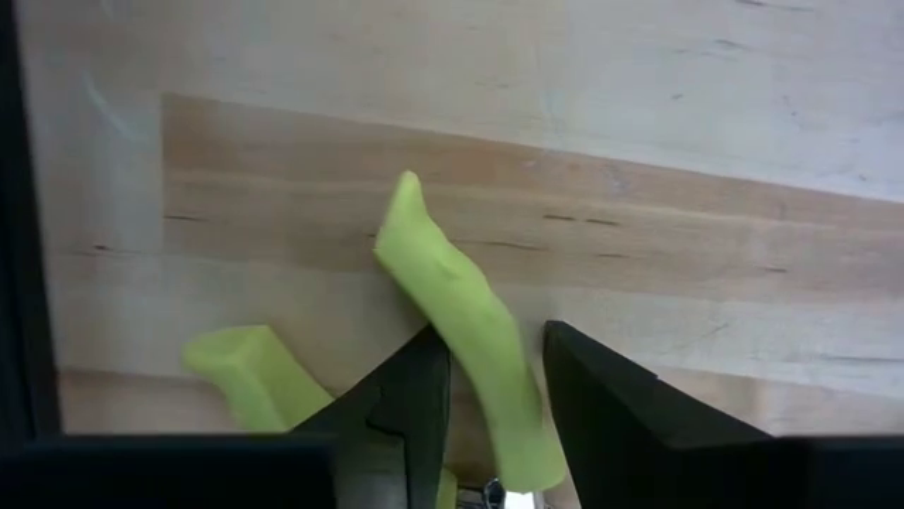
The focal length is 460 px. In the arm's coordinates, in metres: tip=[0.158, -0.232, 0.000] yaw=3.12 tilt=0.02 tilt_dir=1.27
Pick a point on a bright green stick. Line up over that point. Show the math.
Bright green stick: pixel (452, 283)
Where the gripper would land: (498, 338)
Gap right in the image ≈ -0.010 m
Gap up in the image ≈ 0.019 m
Image right, in the arm's axes = (cos(yaw), sin(yaw)) = (cos(3.12), sin(3.12)) = (-1.000, 0.022)
Image up, in the arm's axes = (-sin(yaw), cos(yaw)) = (-0.022, -1.000)
Move = gap right × image right + gap up × image up = -0.010 × (-1.000, 0.022) + 0.019 × (-0.022, -1.000) = (0.010, -0.019) m
Target = tip + move = (0.158, -0.232) + (0.010, -0.019) = (0.168, -0.251) m
Length of the move = √(0.010² + (-0.019)²) = 0.021 m
Lined up to begin with (within 0.02 m)? 0.021 ≥ 0.02, so no
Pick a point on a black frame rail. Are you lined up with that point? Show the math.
Black frame rail: pixel (12, 212)
Where the gripper would land: (498, 338)
Gap right in the image ≈ -0.108 m
Gap up in the image ≈ 0.032 m
Image right, in the arm's axes = (cos(yaw), sin(yaw)) = (cos(3.12), sin(3.12)) = (-1.000, 0.022)
Image up, in the arm's axes = (-sin(yaw), cos(yaw)) = (-0.022, -1.000)
Move = gap right × image right + gap up × image up = -0.108 × (-1.000, 0.022) + 0.032 × (-0.022, -1.000) = (0.107, -0.034) m
Target = tip + move = (0.158, -0.232) + (0.107, -0.034) = (0.265, -0.266) m
Length of the move = √(0.107² + (-0.034)²) = 0.112 m
Lined up (within 0.02 m)? 0.112 ≥ 0.02, so no
